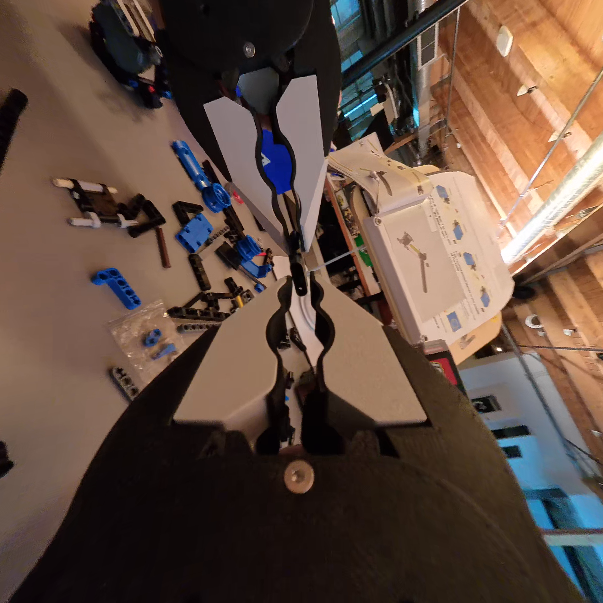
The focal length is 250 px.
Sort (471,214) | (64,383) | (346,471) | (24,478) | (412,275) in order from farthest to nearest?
(471,214), (412,275), (64,383), (24,478), (346,471)

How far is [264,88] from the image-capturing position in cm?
15.1

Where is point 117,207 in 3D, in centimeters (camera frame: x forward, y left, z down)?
(19.6, 14.3, -7.3)

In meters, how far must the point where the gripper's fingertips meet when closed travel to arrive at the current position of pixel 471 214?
0.508

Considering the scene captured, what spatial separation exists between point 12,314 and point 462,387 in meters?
0.351

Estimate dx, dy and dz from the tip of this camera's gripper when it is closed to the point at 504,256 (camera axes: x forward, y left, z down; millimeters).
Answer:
(4191, -3491, -754)

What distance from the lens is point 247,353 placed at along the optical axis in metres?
0.083

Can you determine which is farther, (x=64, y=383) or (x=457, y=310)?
(x=457, y=310)

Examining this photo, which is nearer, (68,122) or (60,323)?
(60,323)

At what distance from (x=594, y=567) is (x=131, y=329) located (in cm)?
768.5

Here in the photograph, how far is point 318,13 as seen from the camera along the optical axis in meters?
0.124

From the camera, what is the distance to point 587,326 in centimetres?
417.2

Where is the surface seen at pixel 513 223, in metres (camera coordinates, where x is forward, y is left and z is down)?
(4.566, -3.818, -1.409)

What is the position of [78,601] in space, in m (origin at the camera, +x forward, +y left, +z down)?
(0.036, 0.032, 0.043)

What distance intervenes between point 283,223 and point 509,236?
6202 millimetres

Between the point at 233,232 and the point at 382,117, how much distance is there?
2.063 meters

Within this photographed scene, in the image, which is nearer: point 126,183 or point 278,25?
point 278,25

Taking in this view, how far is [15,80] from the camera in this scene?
17.0 centimetres

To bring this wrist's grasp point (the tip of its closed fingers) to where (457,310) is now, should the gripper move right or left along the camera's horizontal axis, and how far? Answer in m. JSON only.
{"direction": "right", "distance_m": 0.267}

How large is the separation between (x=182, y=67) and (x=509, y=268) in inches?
229.11

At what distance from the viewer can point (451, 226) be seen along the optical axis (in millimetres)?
456

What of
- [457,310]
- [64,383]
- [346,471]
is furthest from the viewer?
[457,310]

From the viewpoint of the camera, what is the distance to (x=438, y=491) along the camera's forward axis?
47 millimetres

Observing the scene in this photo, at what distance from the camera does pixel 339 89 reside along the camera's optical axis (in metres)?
0.139

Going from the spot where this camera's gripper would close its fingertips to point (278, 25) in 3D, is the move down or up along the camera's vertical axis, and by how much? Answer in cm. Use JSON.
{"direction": "up", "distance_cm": 11.9}

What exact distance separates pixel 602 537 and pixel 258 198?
751.2 cm

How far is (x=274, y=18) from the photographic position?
4.77 inches
